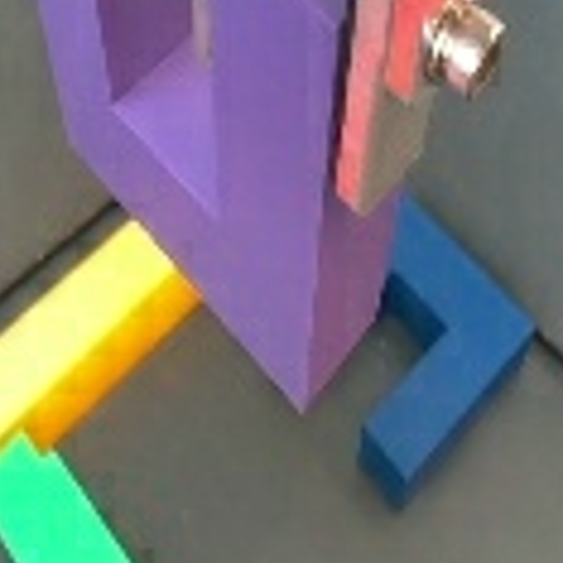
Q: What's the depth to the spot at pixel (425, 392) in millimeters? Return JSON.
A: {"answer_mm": 388}
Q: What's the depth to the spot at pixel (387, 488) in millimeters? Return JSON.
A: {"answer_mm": 388}
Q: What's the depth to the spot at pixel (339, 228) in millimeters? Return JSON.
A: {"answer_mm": 164}
